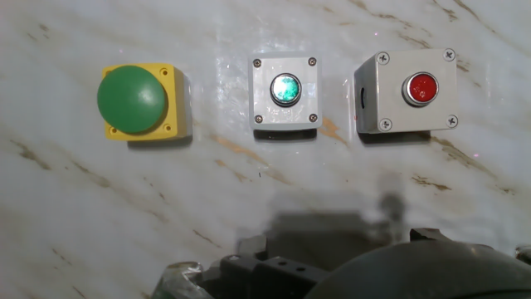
In the real world, how wide is the small red button @ 423,84, in mm? Don't use digits.
Answer: twenty-four millimetres
Estimate the small green button @ 131,95's real width, not how big it looks in the image. (in mm) Don't use digits.
Answer: sixty-one millimetres
What's the camera's distance to the yellow box, in mm? Don't use digits.
Answer: three hundred sixty-five millimetres
Judging from the image, how far is the yellow box @ 170,128 from the small green button @ 131,95, in mm? Don't use digits.
Answer: forty-seven millimetres
